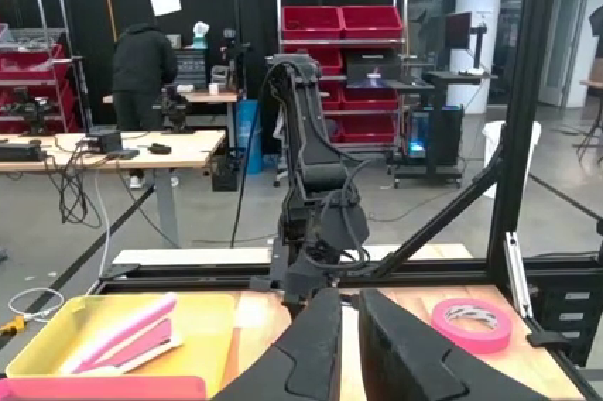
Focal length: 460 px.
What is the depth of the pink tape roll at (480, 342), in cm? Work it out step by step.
Actual span ≈ 11.6 cm
Edge pixels: (431, 318), (510, 334)
Apparent span = √((510 − 431)² + (334 − 318)²) = 81 px
Depth = focal length × actual span ÷ apparent span = 460 × 11.6 ÷ 81 = 65.9 cm
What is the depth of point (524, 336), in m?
0.703
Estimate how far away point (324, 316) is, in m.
0.088
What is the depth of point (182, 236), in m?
3.010
